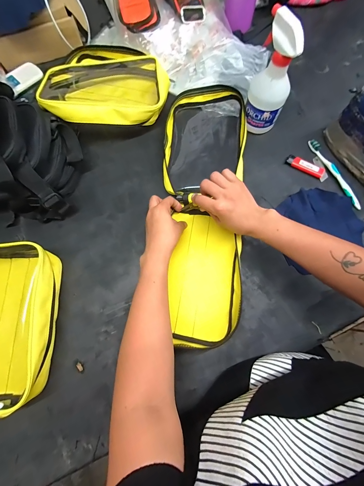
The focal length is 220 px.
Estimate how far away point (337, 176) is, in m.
0.454
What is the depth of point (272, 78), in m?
0.385
